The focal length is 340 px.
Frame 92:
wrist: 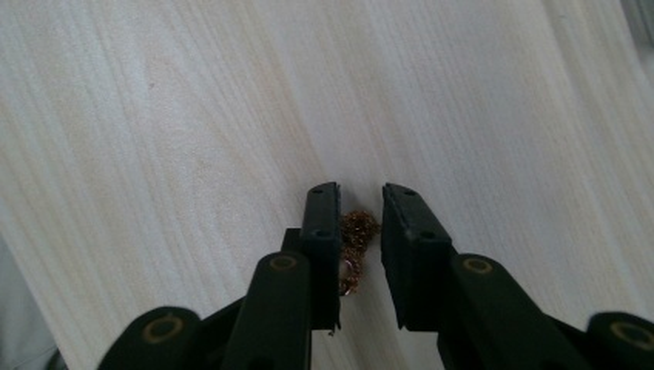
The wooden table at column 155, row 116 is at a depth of 4.3 inches.
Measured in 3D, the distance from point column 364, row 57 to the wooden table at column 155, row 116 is 2.8 inches.
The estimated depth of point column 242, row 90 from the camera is 4.3 inches.
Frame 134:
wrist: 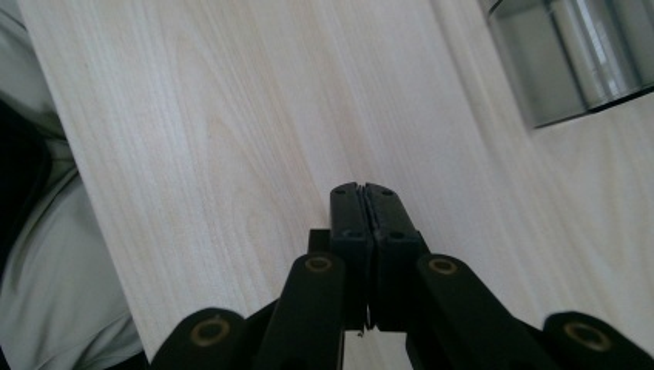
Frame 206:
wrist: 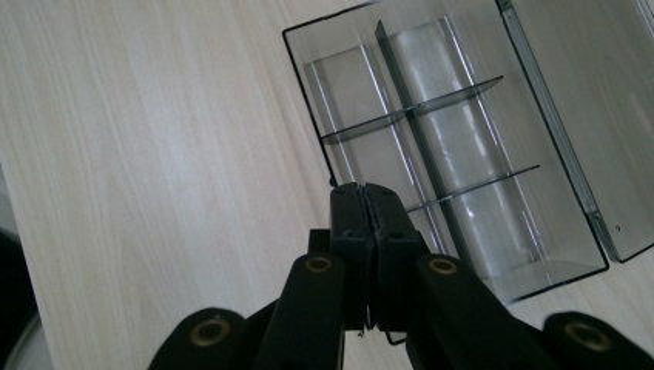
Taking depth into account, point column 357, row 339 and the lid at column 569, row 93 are 8.7 inches apart.
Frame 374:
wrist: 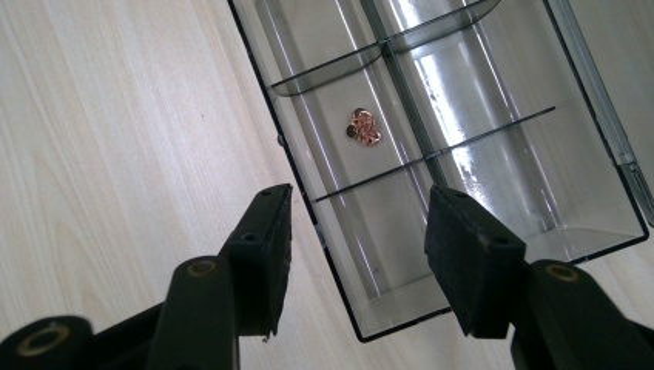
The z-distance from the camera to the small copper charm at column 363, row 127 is 7.2 inches.
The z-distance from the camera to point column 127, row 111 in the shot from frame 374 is 7.6 inches.
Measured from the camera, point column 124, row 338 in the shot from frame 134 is 9.6 inches away.
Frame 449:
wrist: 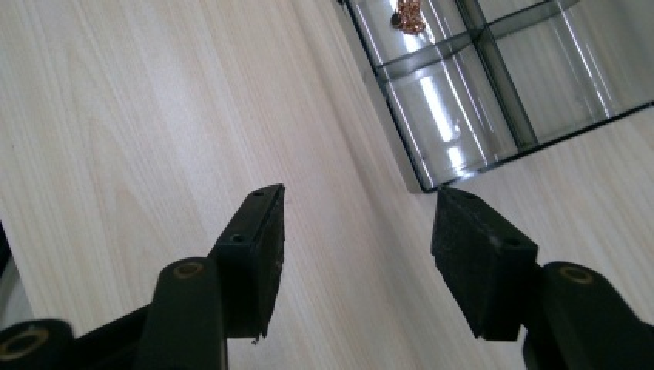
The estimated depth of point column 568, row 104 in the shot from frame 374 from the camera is 7.0 inches.
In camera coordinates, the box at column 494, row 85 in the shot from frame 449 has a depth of 7.1 inches.
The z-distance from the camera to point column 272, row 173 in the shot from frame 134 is 6.5 inches.
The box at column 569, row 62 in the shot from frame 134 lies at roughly 6.9 inches from the camera.
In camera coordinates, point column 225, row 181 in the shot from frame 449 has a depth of 7.2 inches.
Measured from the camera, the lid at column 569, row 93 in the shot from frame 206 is 9.0 inches away.
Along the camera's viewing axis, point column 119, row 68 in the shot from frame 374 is 7.6 inches out.
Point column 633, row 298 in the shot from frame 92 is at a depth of 4.7 inches.
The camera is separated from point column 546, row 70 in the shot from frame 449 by 7.1 inches.
